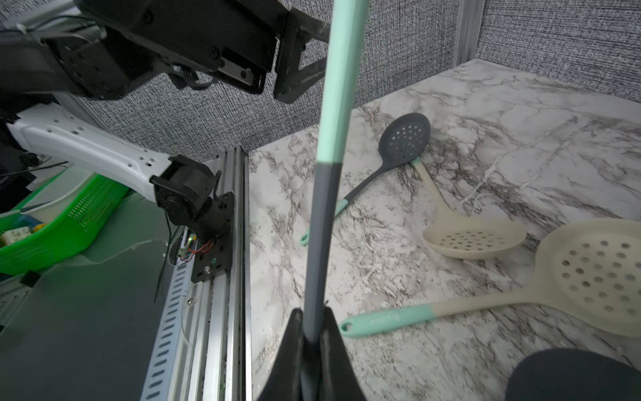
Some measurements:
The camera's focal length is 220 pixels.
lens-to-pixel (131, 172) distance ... 13.7 inches.
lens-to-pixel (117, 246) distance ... 21.1 inches.
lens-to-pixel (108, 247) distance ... 21.5 inches.
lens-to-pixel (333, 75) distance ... 2.1 inches.
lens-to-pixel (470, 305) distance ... 9.9 inches.
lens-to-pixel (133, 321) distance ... 14.9 inches.
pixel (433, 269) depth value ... 11.7 inches.
